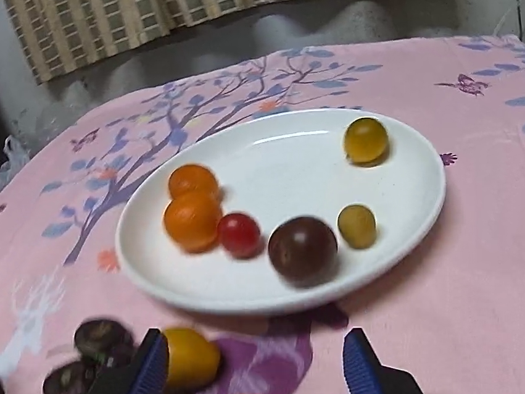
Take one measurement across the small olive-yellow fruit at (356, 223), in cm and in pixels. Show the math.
Physical span ≈ 2.8 cm
Edges: (353, 204), (361, 248)
Span in the image = √((361 - 353)² + (248 - 204)²) = 45 px
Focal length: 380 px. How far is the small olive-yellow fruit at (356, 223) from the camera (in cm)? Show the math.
Depth = focal length × physical span / span in the image = 380 × 2.8 / 45 = 23.6 cm
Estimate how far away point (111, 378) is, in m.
0.088
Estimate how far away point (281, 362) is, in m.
0.199
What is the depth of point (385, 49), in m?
0.551
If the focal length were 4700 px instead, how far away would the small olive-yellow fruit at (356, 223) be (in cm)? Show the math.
Depth = focal length × physical span / span in the image = 4700 × 2.8 / 45 = 292.4 cm
